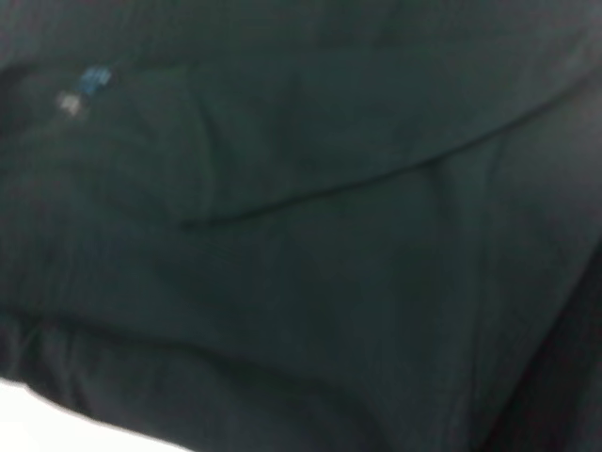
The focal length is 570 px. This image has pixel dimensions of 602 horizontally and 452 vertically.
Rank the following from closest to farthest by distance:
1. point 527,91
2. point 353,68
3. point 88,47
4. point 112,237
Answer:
point 527,91 → point 353,68 → point 112,237 → point 88,47

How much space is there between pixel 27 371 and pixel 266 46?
21.1cm

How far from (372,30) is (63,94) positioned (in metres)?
0.202

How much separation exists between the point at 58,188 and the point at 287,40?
0.159 meters

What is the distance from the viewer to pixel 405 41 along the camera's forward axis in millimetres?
264

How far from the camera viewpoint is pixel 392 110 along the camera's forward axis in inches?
10.27

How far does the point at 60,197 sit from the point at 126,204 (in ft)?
0.161

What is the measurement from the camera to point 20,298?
0.331 m

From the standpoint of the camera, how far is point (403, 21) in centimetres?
26.5

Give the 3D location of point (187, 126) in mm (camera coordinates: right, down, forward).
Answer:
(-64, -55, 309)

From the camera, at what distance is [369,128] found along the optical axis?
0.265 metres

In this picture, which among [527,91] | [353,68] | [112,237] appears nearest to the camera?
[527,91]

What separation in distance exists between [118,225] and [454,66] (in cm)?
19.0

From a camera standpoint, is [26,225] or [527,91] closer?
[527,91]

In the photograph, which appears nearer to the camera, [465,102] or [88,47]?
[465,102]

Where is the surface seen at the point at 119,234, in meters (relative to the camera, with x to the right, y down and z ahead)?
(-0.101, 0.003, 0.308)

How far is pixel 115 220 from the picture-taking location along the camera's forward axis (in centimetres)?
31.1

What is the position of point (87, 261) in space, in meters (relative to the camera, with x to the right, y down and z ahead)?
(-0.120, 0.018, 0.315)

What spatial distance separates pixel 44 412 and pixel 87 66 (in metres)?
0.205

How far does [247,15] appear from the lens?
1.002 feet

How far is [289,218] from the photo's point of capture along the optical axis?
272 mm

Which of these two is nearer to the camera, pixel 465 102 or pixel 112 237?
pixel 465 102

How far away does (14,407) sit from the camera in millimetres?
322
